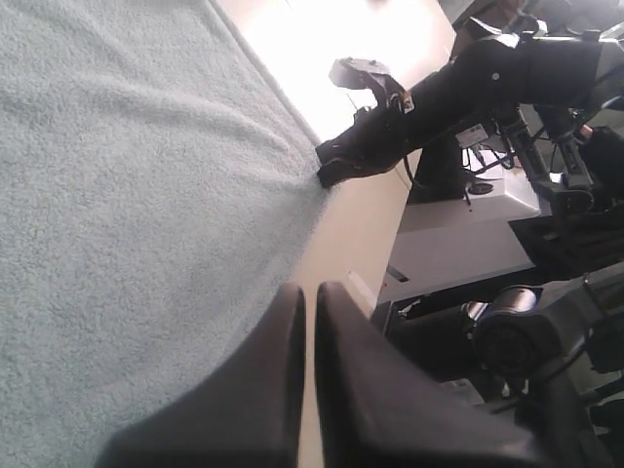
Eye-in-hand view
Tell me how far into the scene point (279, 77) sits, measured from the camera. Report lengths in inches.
Maybe 24 inches.
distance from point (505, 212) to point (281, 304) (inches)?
roughly 46 inches
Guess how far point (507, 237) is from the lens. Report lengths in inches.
Roughly 47 inches.
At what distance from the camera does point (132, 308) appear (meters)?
Point (132, 308) sits about 0.33 meters away.
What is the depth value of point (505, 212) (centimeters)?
Roughly 116 centimeters from the viewpoint.
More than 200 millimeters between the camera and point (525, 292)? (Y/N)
Y
